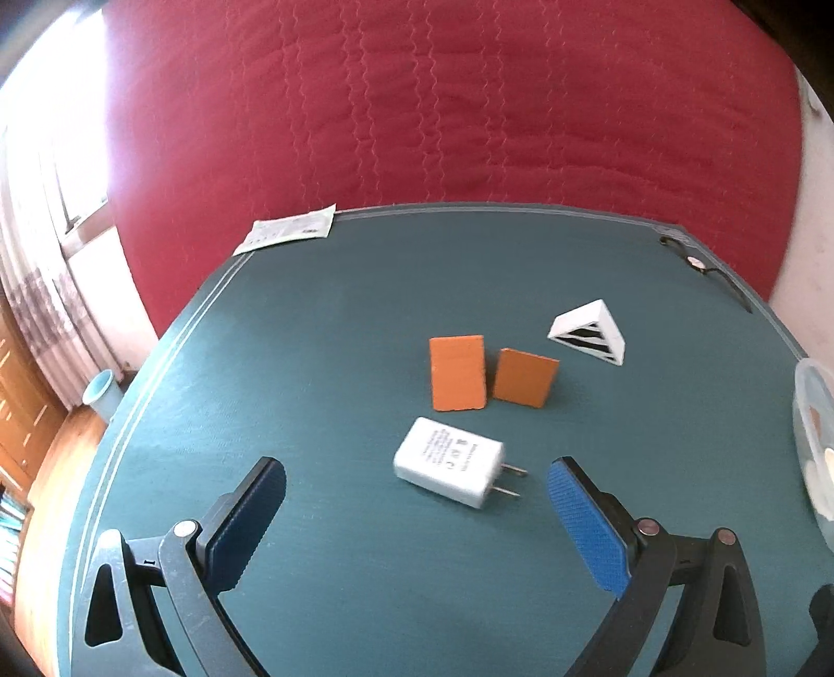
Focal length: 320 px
- Report x, y, z in metres for the white power adapter, relative to the camera, with axes x right, y down, z forward.
= (0.016, 0.041, 0.132)
- Using the camera axes x right, y down, z forward, what are the x, y, z coordinates of the paper slip in metres?
= (-0.145, -0.196, 0.397)
